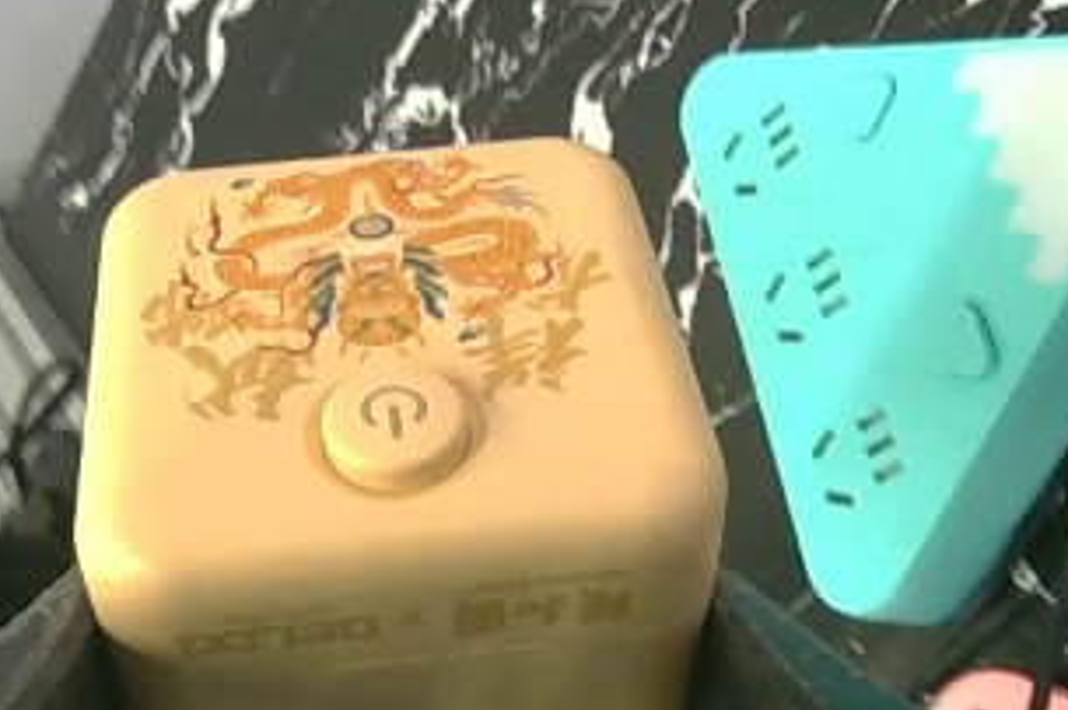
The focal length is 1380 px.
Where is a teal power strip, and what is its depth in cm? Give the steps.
Location: (954, 225)
Endpoints: (964, 45), (991, 572)
Apparent size = sqrt((991 - 964)^2 + (572 - 45)^2) = 528 px
Physical size ≈ 11.5 cm
Depth = focal length * physical size / apparent size = 1380 * 11.5 / 528 = 30.1 cm
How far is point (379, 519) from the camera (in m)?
0.113
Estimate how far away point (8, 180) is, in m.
0.730
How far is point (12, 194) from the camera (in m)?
0.724
